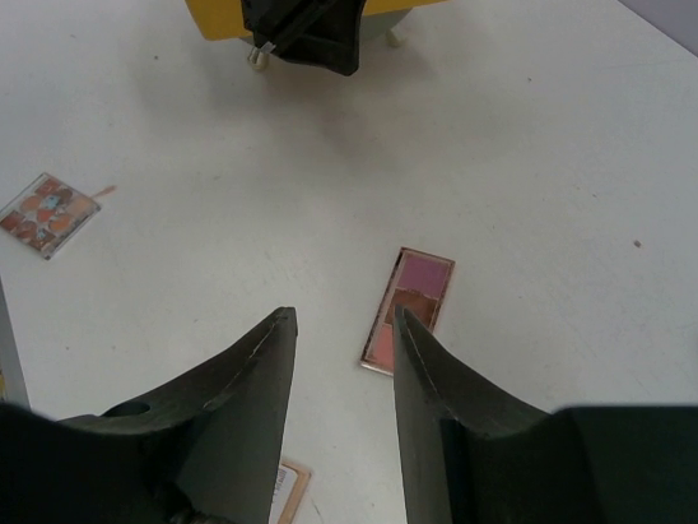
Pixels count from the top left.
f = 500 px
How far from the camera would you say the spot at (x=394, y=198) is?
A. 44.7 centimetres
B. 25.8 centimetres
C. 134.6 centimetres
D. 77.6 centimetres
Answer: A
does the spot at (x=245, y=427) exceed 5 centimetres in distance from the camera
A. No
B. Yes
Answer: B
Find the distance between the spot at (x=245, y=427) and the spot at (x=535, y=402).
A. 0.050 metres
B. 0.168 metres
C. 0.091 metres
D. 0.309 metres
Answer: D
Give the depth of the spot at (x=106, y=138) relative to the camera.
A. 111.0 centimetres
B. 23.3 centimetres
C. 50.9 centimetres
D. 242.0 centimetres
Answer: C
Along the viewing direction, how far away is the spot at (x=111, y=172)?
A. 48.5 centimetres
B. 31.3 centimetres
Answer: A
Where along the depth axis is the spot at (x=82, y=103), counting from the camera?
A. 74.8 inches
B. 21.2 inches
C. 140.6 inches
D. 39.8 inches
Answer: B
